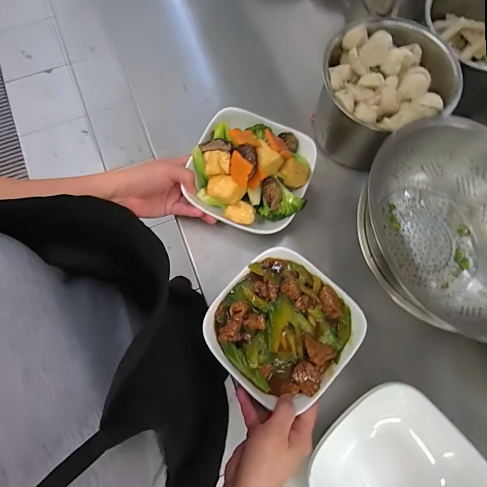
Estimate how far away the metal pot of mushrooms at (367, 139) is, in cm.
44.3
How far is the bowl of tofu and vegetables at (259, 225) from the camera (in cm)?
41.7
